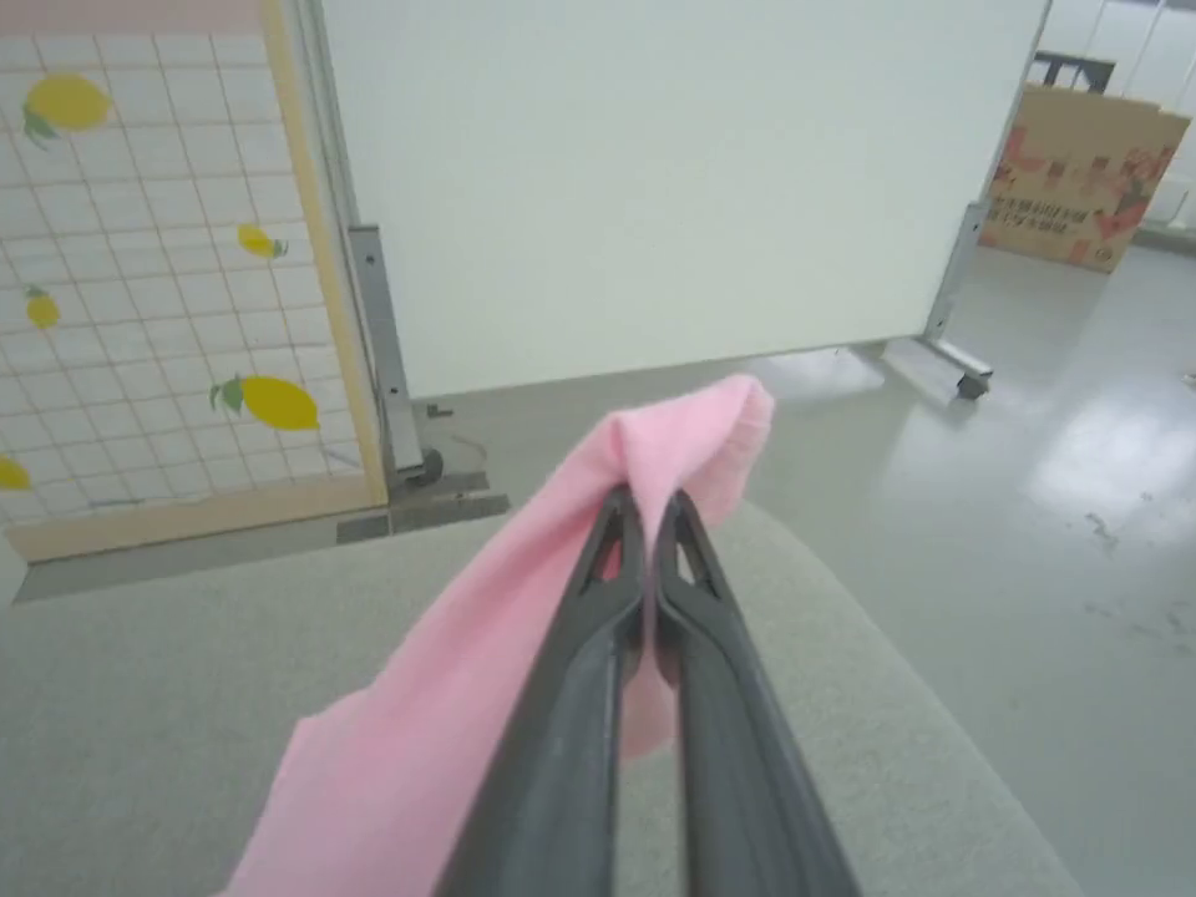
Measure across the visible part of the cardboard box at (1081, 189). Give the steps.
Physical span ≈ 50.6 cm
Edges: (1066, 261), (1102, 96)
Span in the image = √((1102 − 1066)² + (261 − 96)²) = 169 px
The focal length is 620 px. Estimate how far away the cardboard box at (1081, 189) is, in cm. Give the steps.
Depth = focal length × physical span / span in the image = 620 × 50.6 / 169 = 185.6 cm
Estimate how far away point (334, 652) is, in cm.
32.3
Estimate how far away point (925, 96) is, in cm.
102.6
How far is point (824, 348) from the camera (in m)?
1.28
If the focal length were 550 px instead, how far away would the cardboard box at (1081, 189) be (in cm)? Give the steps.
Depth = focal length × physical span / span in the image = 550 × 50.6 / 169 = 164.7 cm
